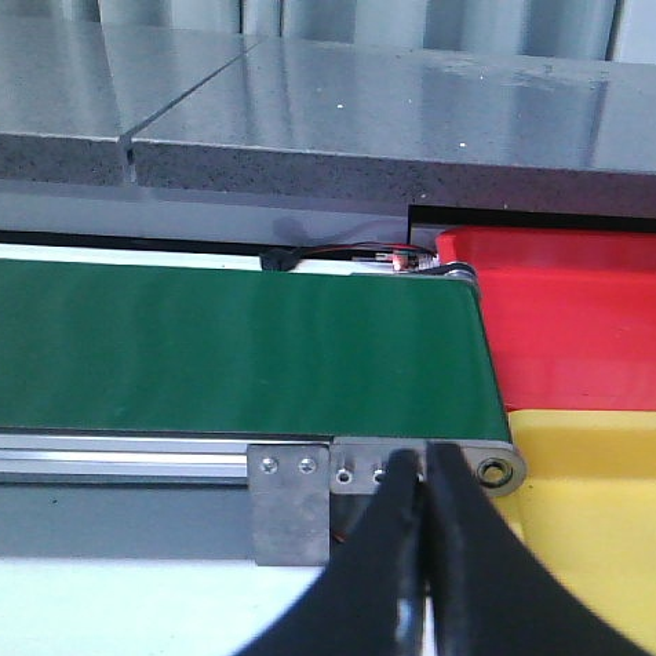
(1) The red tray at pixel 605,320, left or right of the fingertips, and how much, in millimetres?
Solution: 145 millimetres to the right to line up with the red tray at pixel 605,320.
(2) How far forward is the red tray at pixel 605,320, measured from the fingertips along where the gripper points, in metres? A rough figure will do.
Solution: 0.40 metres.
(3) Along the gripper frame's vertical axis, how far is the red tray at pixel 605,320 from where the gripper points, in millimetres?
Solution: For the arm to point straight at the red tray at pixel 605,320, its up/down shift in the tool frame is 119 millimetres down.
